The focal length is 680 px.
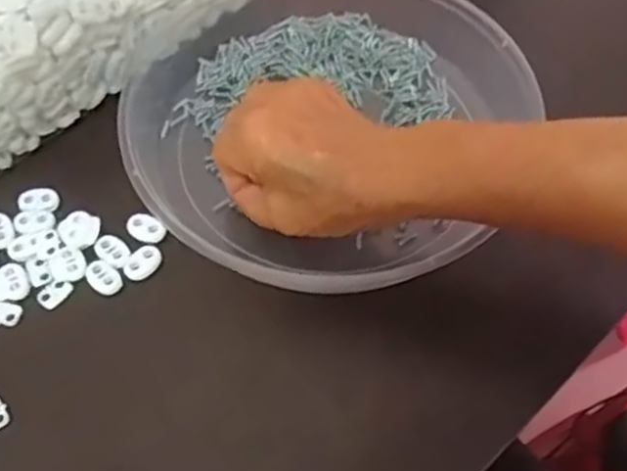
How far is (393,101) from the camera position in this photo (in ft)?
1.484

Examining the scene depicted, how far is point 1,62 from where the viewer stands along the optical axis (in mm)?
379

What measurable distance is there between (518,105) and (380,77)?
9.5cm

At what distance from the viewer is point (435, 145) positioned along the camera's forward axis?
31.7 cm

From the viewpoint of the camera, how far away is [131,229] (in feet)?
1.278

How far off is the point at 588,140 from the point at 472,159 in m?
0.049

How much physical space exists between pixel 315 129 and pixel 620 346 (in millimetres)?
1117

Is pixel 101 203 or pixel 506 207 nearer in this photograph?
pixel 506 207

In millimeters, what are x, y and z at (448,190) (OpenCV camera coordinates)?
(59, -18, 307)

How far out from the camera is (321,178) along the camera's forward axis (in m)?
0.323

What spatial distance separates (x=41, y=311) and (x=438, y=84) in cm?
28.2

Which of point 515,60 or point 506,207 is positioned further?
point 515,60

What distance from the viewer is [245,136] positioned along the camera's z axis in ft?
1.079

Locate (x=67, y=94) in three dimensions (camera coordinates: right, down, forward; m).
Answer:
(-0.148, -0.082, 0.422)

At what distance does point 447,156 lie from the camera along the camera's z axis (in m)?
0.311

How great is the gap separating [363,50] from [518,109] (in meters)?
0.116

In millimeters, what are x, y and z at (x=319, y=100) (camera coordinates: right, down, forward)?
(3, -63, 338)

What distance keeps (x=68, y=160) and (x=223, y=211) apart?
0.336 feet

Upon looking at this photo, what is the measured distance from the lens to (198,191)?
1.349ft

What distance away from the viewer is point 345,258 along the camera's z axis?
0.389 metres
